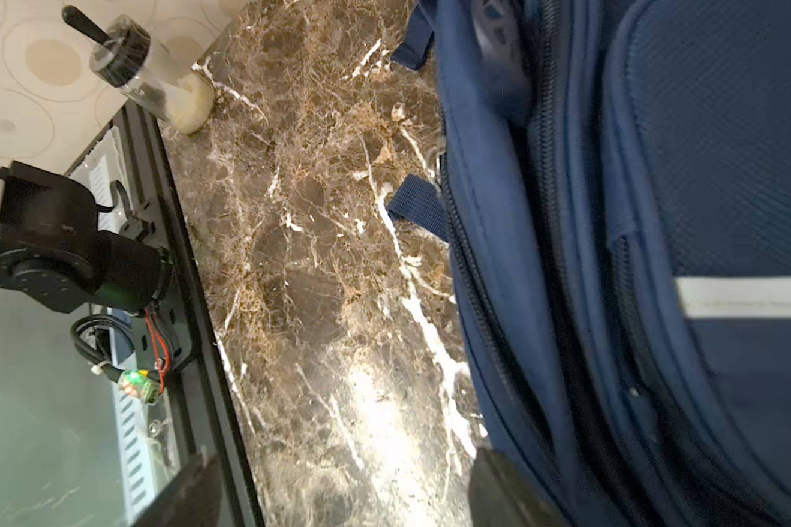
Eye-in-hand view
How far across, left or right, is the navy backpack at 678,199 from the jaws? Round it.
right by 9cm

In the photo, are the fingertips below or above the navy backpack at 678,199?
below

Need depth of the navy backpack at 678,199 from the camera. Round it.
about 11cm

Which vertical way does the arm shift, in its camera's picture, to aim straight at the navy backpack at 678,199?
up

